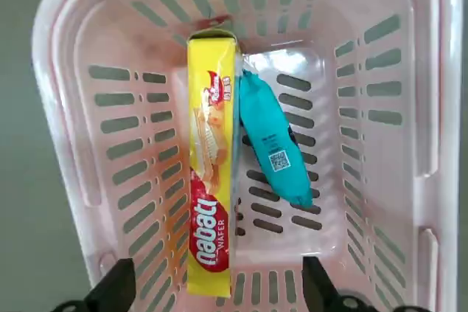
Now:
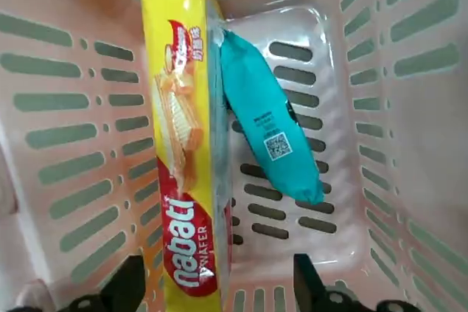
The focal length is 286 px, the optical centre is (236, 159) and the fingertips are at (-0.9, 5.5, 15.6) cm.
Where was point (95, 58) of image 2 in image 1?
[143, 86]
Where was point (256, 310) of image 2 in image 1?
[254, 288]
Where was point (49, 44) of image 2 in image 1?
[115, 80]
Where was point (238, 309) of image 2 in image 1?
[239, 287]
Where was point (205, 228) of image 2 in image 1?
[223, 221]
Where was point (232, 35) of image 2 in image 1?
[250, 73]
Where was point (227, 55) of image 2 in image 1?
[244, 88]
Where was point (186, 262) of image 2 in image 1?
[207, 245]
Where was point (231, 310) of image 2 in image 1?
[233, 287]
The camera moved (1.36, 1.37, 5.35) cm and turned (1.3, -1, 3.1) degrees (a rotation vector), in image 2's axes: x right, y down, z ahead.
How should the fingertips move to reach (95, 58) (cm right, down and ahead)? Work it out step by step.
In image 1: (143, 86)
Lens distortion: small
Corrected for the turn = (143, 86) rotated by (-1.3, 1, -3.1) degrees = (145, 98)
Shift in x = 145 - 95 = 50 px
Pixels from centre = 145 - 236 = -91 px
Depth = (focal length · move right - pixels from centre · move ahead) / shift = (286 · 1.36 - (-91) · 5.35) / 50 = (388.96 - (-486.85)) / 50 = 875.81 / 50 = 17.5 cm
Right of the camera = (x - centre x) · depth / focal length = (95 - 236) · 17.5 / 286 = -8.6 cm
Down from the camera = (y - centre y) · depth / focal length = (58 - 159) · 17.5 / 286 = -6.2 cm
Offset = (right, down, depth) - fingertips = (-8.6, -6.2, 17.5) - (-0.9, 5.5, 15.6) = (-7.7, -11.7, 1.9) cm
If I closed now, would that point be between the fingertips? no
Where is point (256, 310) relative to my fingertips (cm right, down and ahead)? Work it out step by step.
In image 1: (254, 288)
Lens distortion: small
Corrected for the turn = (254, 288) rotated by (-1.3, 1, -3.1) degrees = (266, 295)
Shift in y = 295 - 310 = -15 px
Pixels from centre = 295 - 159 = 136 px
Depth = (focal length · move down - pixels from centre · move ahead) / shift = (286 · 1.37 - 136 · 5.35) / (-15) = (391.82 - 727.6) / (-15) = -335.78 / (-15) = 22.4 cm
Right of the camera = (x - centre x) · depth / focal length = (256 - 236) · 22.4 / 286 = 1.6 cm
Down from the camera = (y - centre y) · depth / focal length = (310 - 159) · 22.4 / 286 = 11.8 cm
Offset = (right, down, depth) - fingertips = (1.6, 11.8, 22.4) - (-0.9, 5.5, 15.6) = (2.5, 6.3, 6.8) cm
If I closed now, would that point be between the fingertips? no
